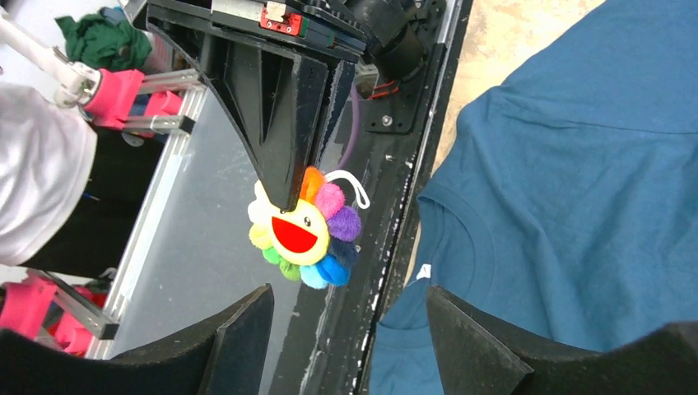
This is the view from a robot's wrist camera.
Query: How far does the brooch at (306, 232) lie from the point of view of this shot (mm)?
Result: 191 mm
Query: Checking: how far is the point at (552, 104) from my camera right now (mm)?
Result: 363 mm
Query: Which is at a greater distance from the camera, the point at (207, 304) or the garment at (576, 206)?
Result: The point at (207, 304)
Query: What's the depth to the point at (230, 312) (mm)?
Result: 106 mm
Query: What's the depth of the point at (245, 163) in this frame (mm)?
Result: 606 mm
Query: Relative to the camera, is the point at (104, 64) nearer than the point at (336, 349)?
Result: No
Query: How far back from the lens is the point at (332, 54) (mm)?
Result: 166 mm
